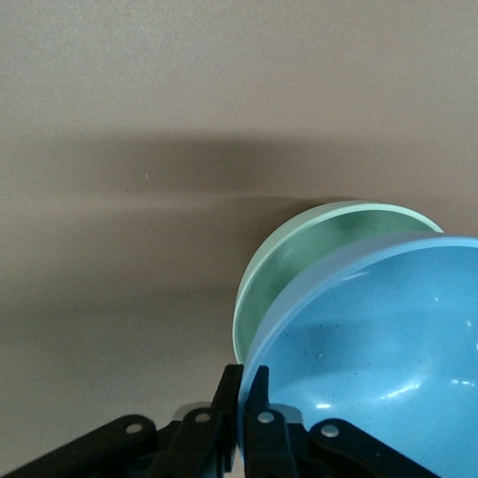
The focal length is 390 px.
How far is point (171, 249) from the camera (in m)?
0.231
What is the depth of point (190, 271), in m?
0.239
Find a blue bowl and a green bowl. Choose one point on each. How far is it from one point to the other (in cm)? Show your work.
Blue bowl: pixel (430, 339), depth ≈ 17.6 cm
Green bowl: pixel (368, 223), depth ≈ 23.0 cm
Difference across the image ≈ 5.7 cm
Depth difference = 23.0 - 17.6 = 5.4 cm
Distance = sqrt(difference across the image^2 + depth difference^2) = sqrt(5.7^2 + 5.4^2) = 7.9 cm
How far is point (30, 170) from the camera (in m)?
0.198
